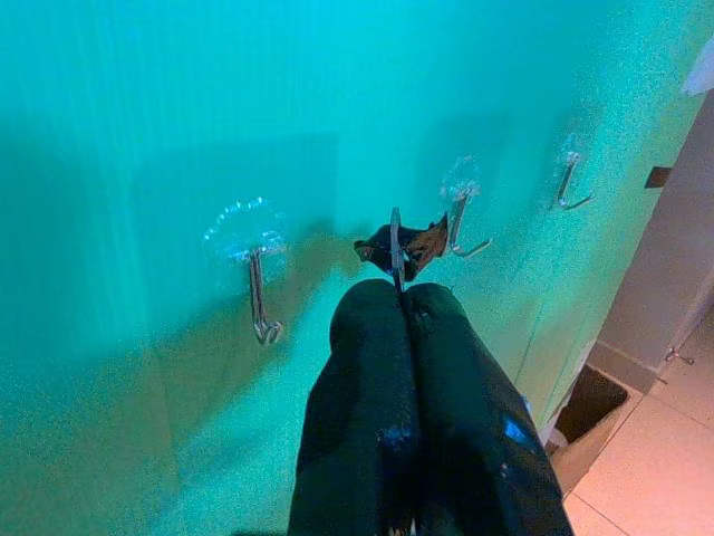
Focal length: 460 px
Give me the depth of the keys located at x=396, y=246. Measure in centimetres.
Roughly 11.2 centimetres

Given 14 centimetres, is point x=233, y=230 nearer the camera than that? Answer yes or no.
Yes

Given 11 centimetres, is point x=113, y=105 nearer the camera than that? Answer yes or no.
Yes

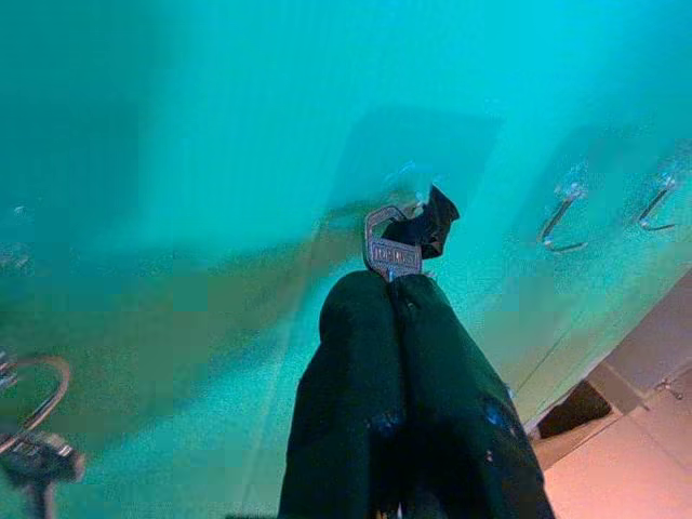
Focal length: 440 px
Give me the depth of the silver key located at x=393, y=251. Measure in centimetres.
Roughly 10.5 centimetres

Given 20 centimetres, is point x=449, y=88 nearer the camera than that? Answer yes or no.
Yes

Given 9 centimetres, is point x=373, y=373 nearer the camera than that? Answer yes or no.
Yes

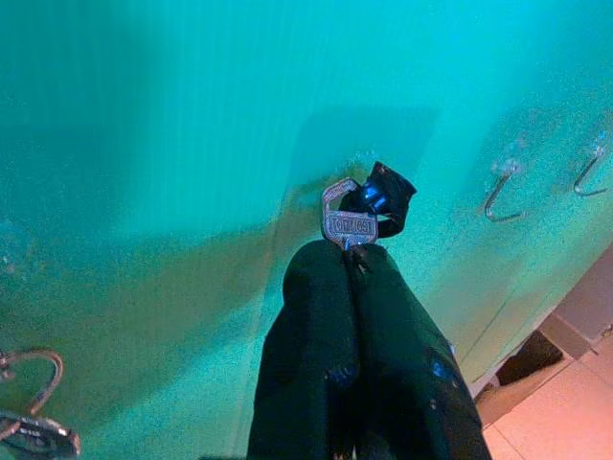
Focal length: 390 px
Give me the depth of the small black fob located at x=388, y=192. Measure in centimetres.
Roughly 10.3 centimetres

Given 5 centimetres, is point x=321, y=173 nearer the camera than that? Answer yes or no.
No

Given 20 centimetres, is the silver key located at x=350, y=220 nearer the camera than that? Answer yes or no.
Yes

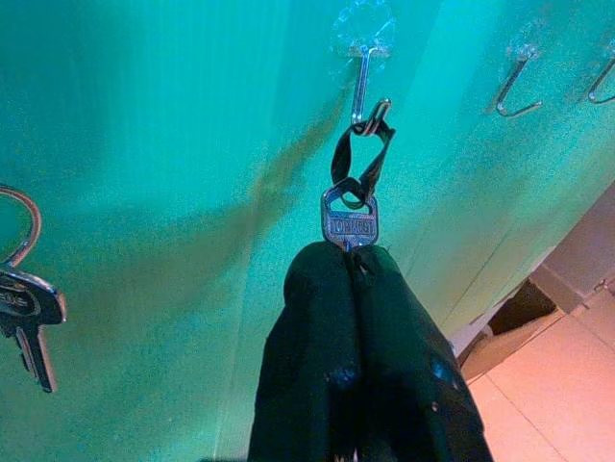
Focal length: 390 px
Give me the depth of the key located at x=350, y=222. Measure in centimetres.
Roughly 10.9 centimetres

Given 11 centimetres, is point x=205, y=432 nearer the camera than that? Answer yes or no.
No

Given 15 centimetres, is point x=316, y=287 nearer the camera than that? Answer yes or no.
Yes

